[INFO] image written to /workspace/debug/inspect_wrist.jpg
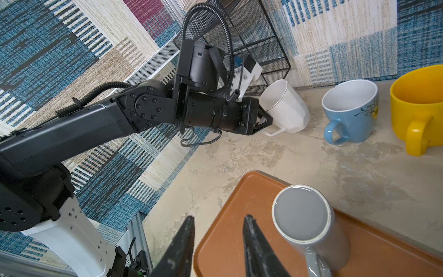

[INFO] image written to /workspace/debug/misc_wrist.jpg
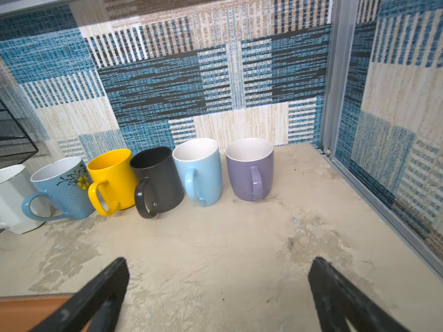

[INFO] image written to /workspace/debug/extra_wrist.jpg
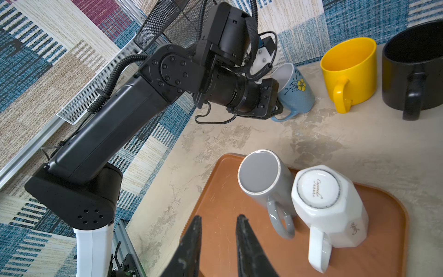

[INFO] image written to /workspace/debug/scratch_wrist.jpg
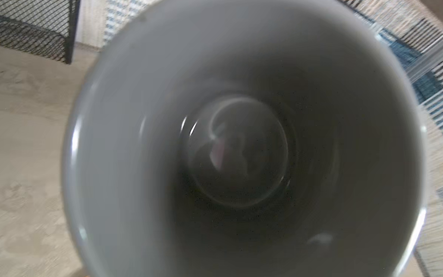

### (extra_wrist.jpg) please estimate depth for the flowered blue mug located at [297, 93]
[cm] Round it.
~34 cm.

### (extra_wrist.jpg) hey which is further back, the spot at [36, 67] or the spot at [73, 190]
The spot at [36, 67].

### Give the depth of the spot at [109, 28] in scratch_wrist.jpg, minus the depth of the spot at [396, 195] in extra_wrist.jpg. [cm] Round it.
24 cm.

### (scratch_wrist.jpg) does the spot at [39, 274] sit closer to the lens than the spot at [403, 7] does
Yes.

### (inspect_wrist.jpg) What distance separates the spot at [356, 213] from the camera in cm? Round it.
~26 cm.

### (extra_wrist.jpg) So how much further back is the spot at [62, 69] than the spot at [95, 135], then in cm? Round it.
~35 cm.

